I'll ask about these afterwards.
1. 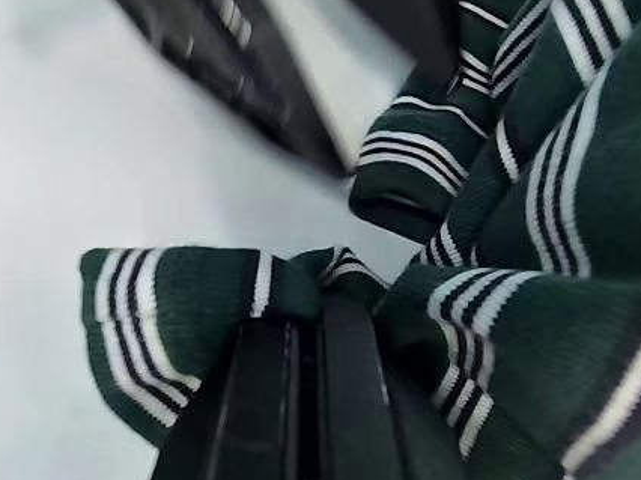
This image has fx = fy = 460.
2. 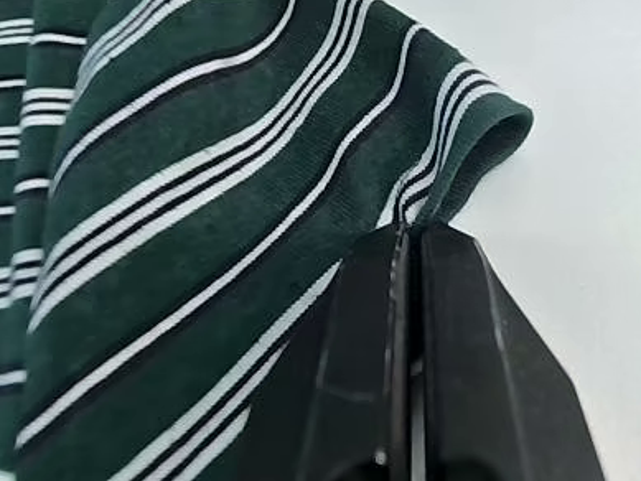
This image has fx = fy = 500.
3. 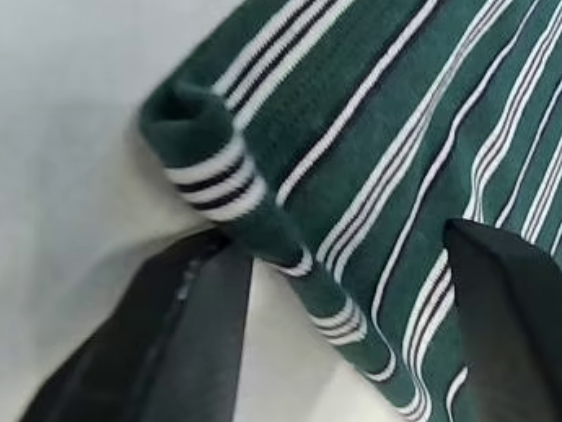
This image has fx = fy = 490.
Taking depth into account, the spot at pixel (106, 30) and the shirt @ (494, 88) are 108 millimeters apart.
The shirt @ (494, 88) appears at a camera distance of 141 millimeters.
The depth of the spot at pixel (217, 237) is 83 millimeters.
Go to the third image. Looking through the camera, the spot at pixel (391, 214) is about 111 millimeters away.
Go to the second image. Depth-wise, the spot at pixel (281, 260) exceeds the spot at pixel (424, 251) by 24 millimeters.
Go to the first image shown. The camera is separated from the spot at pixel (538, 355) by 61 millimeters.
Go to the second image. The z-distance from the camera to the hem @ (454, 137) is 99 millimeters.
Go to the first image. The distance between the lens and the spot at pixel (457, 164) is 120 millimeters.
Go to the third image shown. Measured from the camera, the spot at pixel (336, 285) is 103 millimeters away.
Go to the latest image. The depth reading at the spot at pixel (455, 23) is 125 millimeters.
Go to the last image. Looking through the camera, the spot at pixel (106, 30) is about 81 millimeters away.
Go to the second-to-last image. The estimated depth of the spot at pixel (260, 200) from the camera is 109 millimeters.
